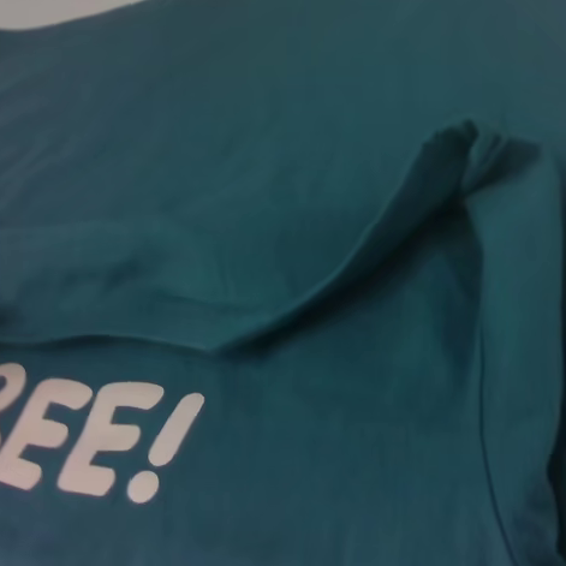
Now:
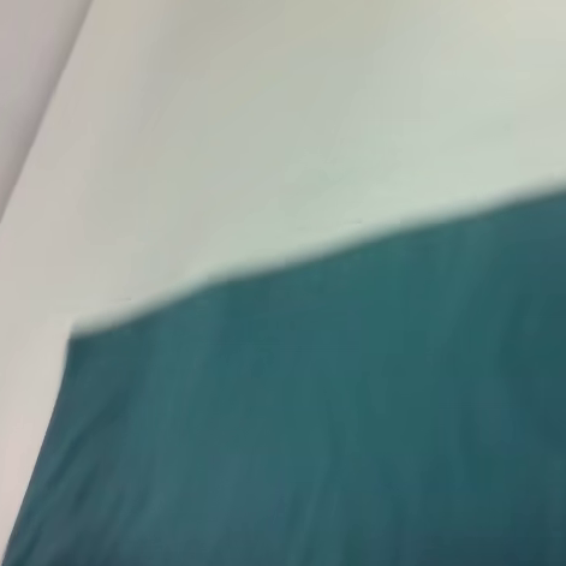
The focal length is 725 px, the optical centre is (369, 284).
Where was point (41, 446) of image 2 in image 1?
out of view
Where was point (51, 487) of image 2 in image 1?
out of view
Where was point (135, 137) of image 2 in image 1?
out of view
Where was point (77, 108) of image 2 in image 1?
out of view
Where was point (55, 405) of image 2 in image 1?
out of view
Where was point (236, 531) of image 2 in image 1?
out of view
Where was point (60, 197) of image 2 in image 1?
out of view
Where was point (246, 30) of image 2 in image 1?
out of view
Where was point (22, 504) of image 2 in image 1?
out of view
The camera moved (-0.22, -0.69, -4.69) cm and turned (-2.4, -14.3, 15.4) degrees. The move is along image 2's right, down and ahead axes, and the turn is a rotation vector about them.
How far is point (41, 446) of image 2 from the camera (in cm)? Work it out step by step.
Match in image 1: out of view, so can't triangulate
Depth by eye: about 59.0 cm
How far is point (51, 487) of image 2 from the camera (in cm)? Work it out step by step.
Match in image 1: out of view, so can't triangulate
Depth by eye: about 54.9 cm
